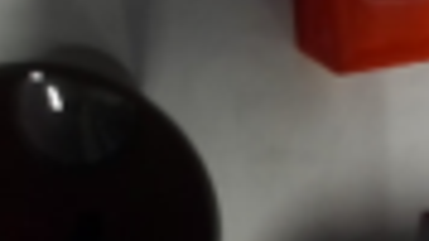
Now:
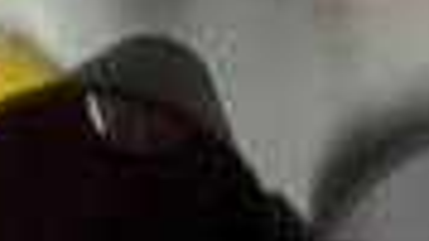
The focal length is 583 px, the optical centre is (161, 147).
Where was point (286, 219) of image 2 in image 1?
on the gripper
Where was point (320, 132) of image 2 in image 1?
out of view
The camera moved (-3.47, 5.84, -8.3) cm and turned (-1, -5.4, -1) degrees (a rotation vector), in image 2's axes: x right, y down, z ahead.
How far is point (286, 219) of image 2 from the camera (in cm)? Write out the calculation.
Same point in image 1: it moves with the camera, so can't triangulate
Depth ≈ 13.7 cm
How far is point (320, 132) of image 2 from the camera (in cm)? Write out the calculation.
Same point in image 1: out of view, so can't triangulate
Depth ≈ 38.0 cm
